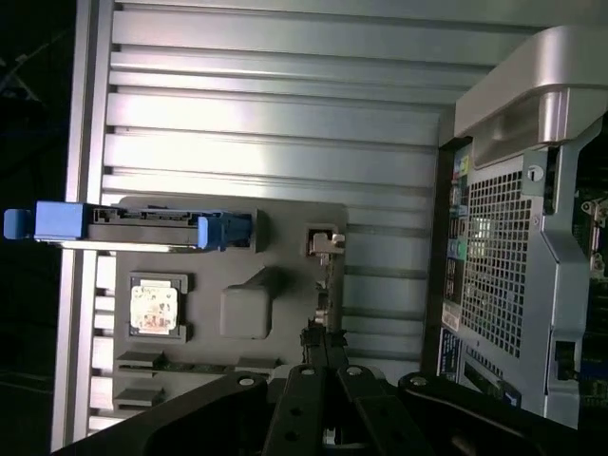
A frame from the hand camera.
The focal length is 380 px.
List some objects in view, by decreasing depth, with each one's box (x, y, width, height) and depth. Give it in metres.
- gray plastic block: [128, 272, 64, 22]; 0.345 m
- gray plastic block: [124, 322, 68, 23]; 0.344 m
- cpu processor chip: [130, 285, 49, 50]; 0.342 m
- gray plastic block: [117, 351, 46, 17]; 0.339 m
- gray plastic block: [235, 357, 44, 17]; 0.338 m
- gray plastic block: [114, 389, 48, 20]; 0.337 m
- silver metal computer case: [440, 27, 168, 401]; 0.215 m
- gray plastic block: [220, 267, 60, 72]; 0.214 m

